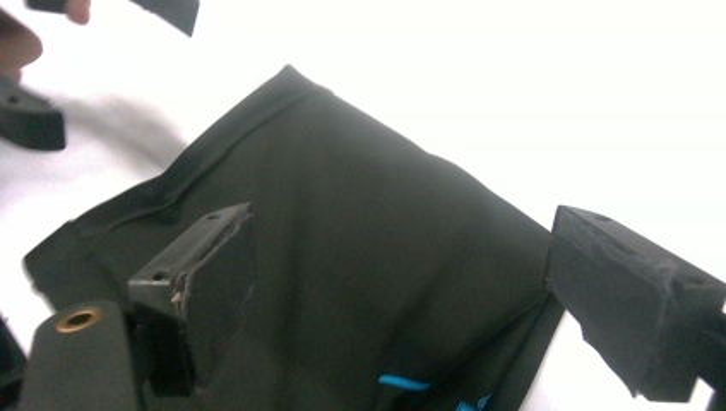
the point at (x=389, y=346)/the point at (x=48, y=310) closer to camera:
the point at (x=389, y=346)
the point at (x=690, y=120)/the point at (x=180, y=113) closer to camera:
the point at (x=690, y=120)
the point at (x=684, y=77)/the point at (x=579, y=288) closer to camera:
the point at (x=579, y=288)
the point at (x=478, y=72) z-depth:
24 cm
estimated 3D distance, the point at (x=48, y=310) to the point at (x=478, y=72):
29 cm
